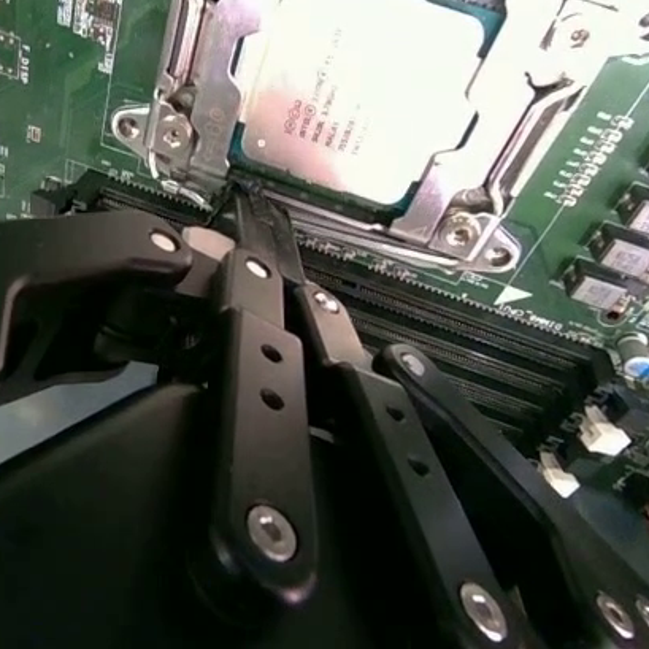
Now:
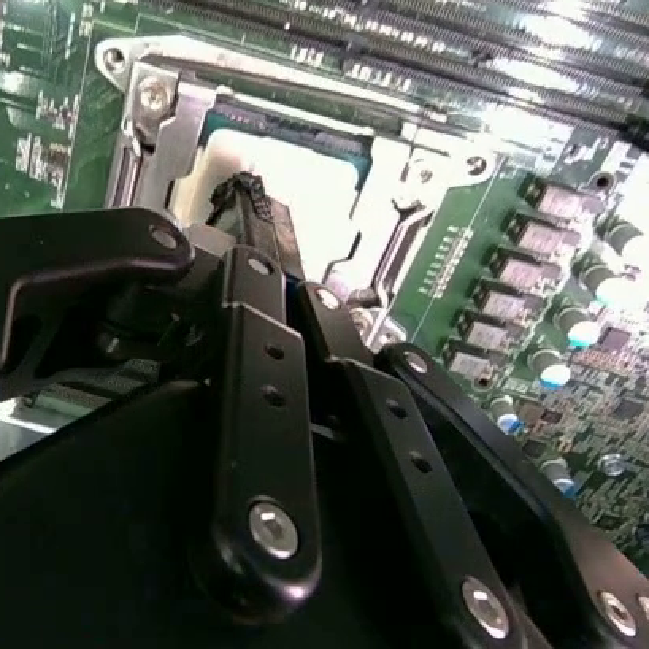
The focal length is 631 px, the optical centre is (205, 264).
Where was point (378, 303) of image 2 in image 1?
[490, 209]
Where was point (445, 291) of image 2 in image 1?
[580, 198]
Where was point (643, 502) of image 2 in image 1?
out of view
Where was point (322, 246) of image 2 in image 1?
[426, 131]
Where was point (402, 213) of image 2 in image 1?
[537, 91]
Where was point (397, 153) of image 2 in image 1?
[543, 5]
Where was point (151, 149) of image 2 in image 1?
out of view
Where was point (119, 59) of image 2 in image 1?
out of view
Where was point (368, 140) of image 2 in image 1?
out of view
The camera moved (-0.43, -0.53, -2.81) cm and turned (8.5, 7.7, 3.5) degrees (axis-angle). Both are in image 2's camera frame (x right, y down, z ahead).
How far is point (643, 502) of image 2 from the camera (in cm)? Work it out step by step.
Same point in image 1: out of view, so can't triangulate
Depth by eye ≈ 20.3 cm
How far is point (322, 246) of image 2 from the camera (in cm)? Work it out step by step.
Same point in image 1: (426, 131)
Lens distortion: small
Without the rotation = (426, 131) rotated by (-8.5, -7.7, -3.5) degrees = (326, 220)
Parallax in y = 220 - 246 = -26 px
Pixels from centre = 220 - 264 = -44 px
Depth = (focal length * move down - pixels from centre * move ahead) / parallax = (631 * (-0.53) - (-44) * (-2.81)) / (-26) = (-334.43 - 123.64) / (-26) = -458.07 / (-26) = 17.6 cm
